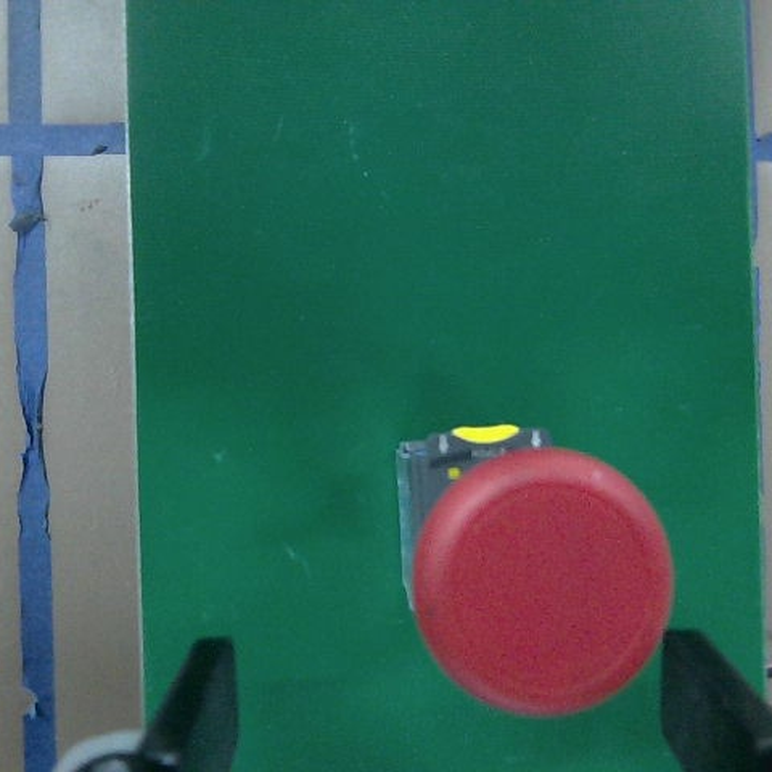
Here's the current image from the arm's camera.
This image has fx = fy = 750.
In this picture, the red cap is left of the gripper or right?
right
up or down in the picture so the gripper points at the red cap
up
